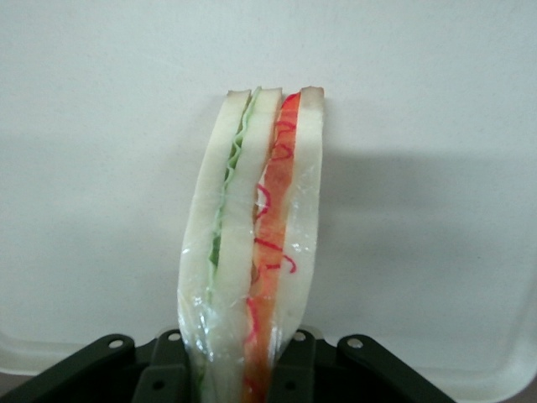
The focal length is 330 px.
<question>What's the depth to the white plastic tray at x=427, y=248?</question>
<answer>about 18.6 cm</answer>
